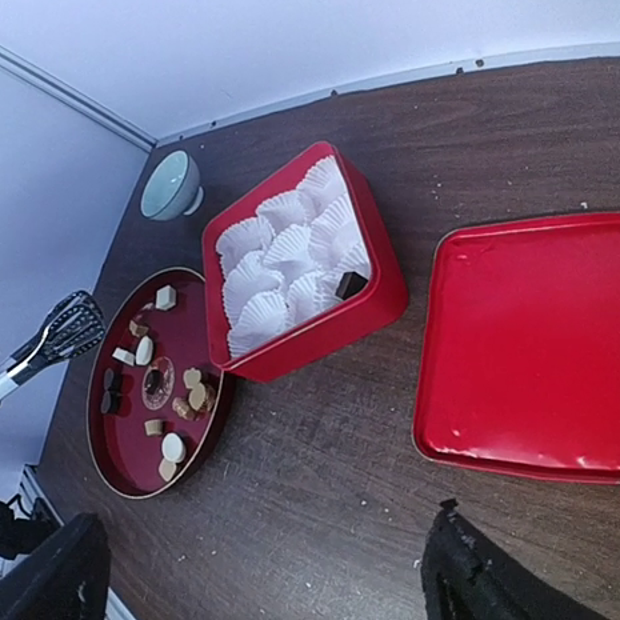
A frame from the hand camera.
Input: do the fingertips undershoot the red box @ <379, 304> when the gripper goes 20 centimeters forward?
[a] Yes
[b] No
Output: a
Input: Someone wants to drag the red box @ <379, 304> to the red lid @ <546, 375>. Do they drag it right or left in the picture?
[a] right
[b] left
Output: a
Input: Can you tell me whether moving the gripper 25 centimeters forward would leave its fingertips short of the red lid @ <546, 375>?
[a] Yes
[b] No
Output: b
